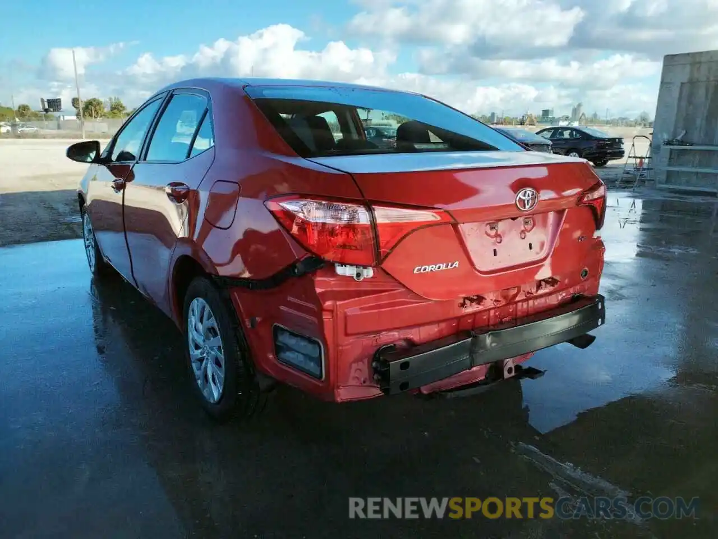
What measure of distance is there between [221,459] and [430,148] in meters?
1.84

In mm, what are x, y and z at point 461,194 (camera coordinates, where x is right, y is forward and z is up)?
(412, 2271, 300)

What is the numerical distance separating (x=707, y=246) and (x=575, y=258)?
576 cm

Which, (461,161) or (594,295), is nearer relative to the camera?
(461,161)

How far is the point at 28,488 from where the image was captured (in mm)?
2473

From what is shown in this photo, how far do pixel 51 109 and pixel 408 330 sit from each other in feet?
295

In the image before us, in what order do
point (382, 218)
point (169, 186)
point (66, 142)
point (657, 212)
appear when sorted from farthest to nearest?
point (66, 142), point (657, 212), point (169, 186), point (382, 218)

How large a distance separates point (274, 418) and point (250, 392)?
37cm

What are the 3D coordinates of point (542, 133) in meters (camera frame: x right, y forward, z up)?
(7.22, 22.30, 5.33)

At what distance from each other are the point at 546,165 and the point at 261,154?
1.29 m

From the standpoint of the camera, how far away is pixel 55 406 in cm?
317

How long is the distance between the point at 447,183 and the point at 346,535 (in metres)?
1.45

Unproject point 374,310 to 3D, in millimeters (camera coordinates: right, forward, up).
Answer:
(62, 2188, -157)

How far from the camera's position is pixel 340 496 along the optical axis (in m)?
2.46

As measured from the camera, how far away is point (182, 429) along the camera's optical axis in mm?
2959

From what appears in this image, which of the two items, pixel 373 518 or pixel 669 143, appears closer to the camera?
pixel 373 518

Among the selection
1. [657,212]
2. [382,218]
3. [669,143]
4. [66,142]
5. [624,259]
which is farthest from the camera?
[66,142]

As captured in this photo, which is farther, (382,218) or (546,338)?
(546,338)

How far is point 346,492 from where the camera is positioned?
2.48m

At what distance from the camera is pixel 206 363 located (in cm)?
301

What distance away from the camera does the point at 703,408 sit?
3.20 m

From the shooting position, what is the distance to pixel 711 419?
3088mm

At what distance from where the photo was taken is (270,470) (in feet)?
8.59
